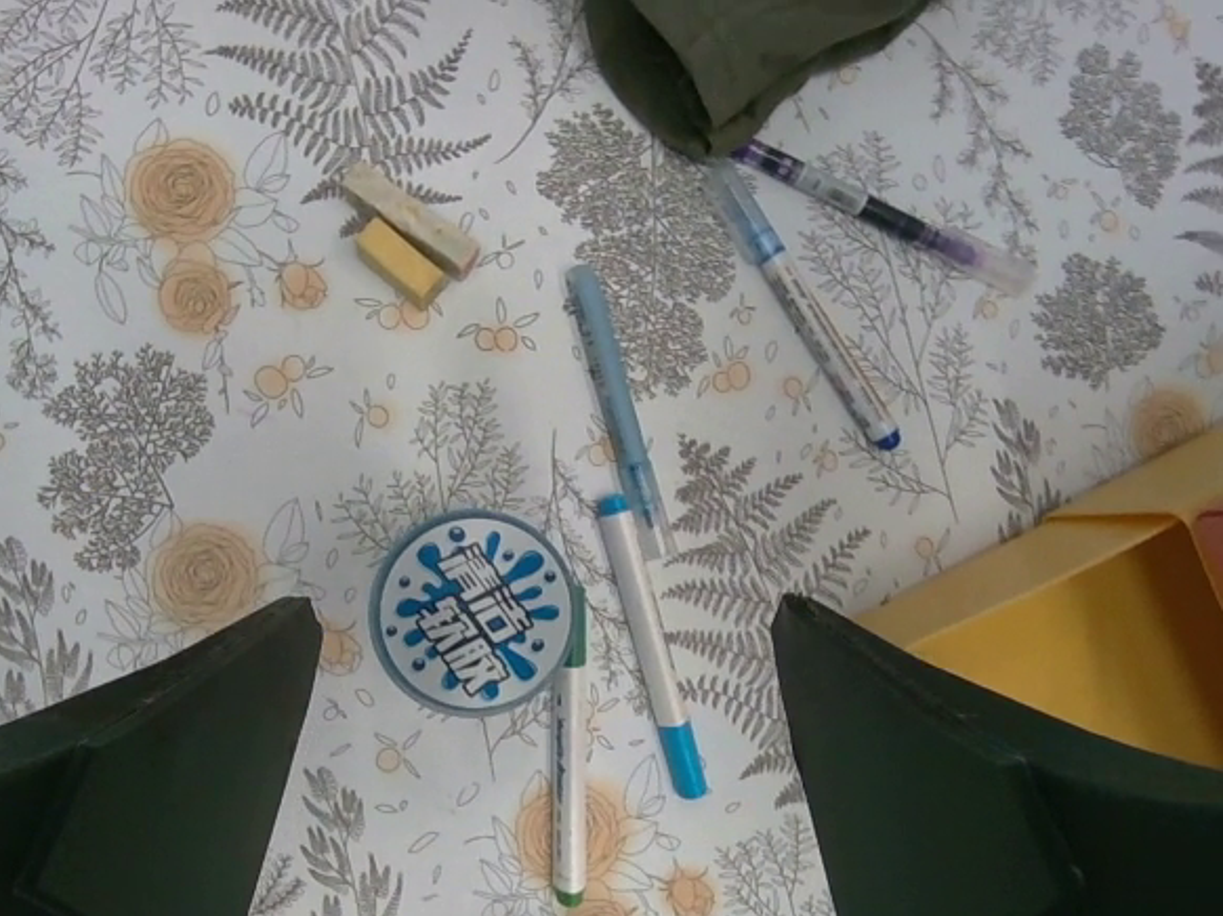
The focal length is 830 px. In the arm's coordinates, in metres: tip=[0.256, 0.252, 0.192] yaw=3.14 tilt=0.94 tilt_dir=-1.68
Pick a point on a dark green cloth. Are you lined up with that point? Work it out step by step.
Dark green cloth: at (702, 70)
Where the gripper would land if lowered vertically: (497, 593)
Gap right in the image: about 0.078 m
Gap up in the image: about 0.190 m
Image right, in the arm's axes = (cos(yaw), sin(yaw)) = (cos(3.14), sin(3.14)) = (-1.000, 0.002)
Image up, in the arm's axes = (-sin(yaw), cos(yaw)) = (-0.002, -1.000)
Move = gap right * image right + gap up * image up = 0.078 * (-1.000, 0.002) + 0.190 * (-0.002, -1.000) = (-0.078, -0.190) m
Goal = tip + move = (0.256, 0.252) + (-0.078, -0.190) = (0.178, 0.062) m
Length of the move = sqrt((-0.078)^2 + (-0.190)^2) = 0.205 m
Lined up (within 0.02 m)? 0.205 >= 0.02, so no
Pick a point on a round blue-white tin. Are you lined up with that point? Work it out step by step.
Round blue-white tin: at (469, 604)
Where the gripper would land if lowered vertically: (497, 593)
Gap right in the image: about -0.008 m
Gap up in the image: about -0.003 m
Image right, in the arm's axes = (cos(yaw), sin(yaw)) = (cos(3.14), sin(3.14)) = (-1.000, 0.002)
Image up, in the arm's axes = (-sin(yaw), cos(yaw)) = (-0.002, -1.000)
Move = gap right * image right + gap up * image up = -0.008 * (-1.000, 0.002) + (-0.003) * (-0.002, -1.000) = (0.008, 0.003) m
Goal = tip + move = (0.256, 0.252) + (0.008, 0.003) = (0.264, 0.255) m
Length of the move = sqrt(0.008^2 + 0.003^2) = 0.009 m
Lined up (within 0.02 m)? 0.009 < 0.02, so yes
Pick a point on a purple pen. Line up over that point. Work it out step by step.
Purple pen: at (1009, 274)
Where the gripper would land if lowered vertically: (497, 593)
Gap right in the image: about 0.221 m
Gap up in the image: about 0.130 m
Image right, in the arm's axes = (cos(yaw), sin(yaw)) = (cos(3.14), sin(3.14)) = (-1.000, 0.002)
Image up, in the arm's axes = (-sin(yaw), cos(yaw)) = (-0.002, -1.000)
Move = gap right * image right + gap up * image up = 0.221 * (-1.000, 0.002) + 0.130 * (-0.002, -1.000) = (-0.221, -0.130) m
Goal = tip + move = (0.256, 0.252) + (-0.221, -0.130) = (0.035, 0.122) m
Length of the move = sqrt((-0.221)^2 + (-0.130)^2) = 0.256 m
Lined up to begin with (within 0.02 m)? 0.256 >= 0.02, so no
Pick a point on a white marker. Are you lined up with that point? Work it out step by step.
White marker: at (614, 511)
Where the gripper would land if lowered vertically: (497, 593)
Gap right in the image: about 0.050 m
Gap up in the image: about 0.029 m
Image right, in the arm's axes = (cos(yaw), sin(yaw)) = (cos(3.14), sin(3.14)) = (-1.000, 0.002)
Image up, in the arm's axes = (-sin(yaw), cos(yaw)) = (-0.002, -1.000)
Move = gap right * image right + gap up * image up = 0.050 * (-1.000, 0.002) + 0.029 * (-0.002, -1.000) = (-0.050, -0.029) m
Goal = tip + move = (0.256, 0.252) + (-0.050, -0.029) = (0.206, 0.223) m
Length of the move = sqrt((-0.050)^2 + (-0.029)^2) = 0.058 m
Lined up (within 0.02 m)? 0.058 >= 0.02, so no
